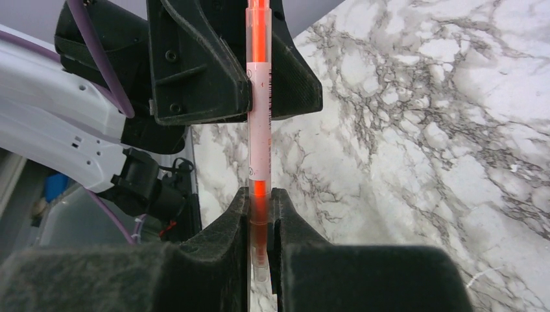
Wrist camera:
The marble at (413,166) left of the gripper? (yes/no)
No.
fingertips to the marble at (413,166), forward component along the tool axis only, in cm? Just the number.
12
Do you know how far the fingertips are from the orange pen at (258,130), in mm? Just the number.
46
